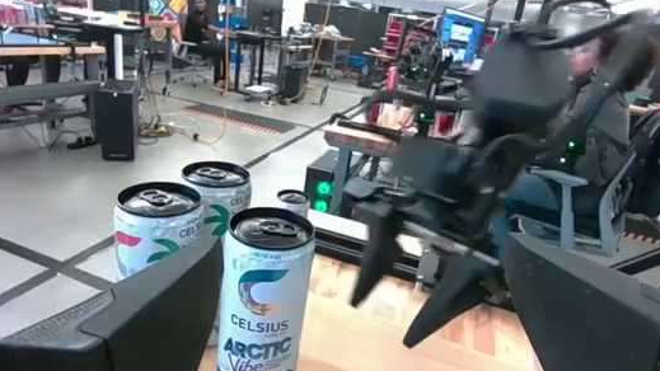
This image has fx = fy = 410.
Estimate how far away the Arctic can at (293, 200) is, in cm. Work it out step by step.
True span: about 5.7 cm
Endpoints: (277, 193), (309, 207)
Span in pixels = sqrt((309 - 277)^2 + (207 - 193)^2) = 35 px
Distance from the camera = focal length * true span / span in pixels = 410 * 5.7 / 35 = 66.8 cm
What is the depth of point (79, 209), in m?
2.556
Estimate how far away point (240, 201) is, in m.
0.322
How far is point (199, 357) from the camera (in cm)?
9.0
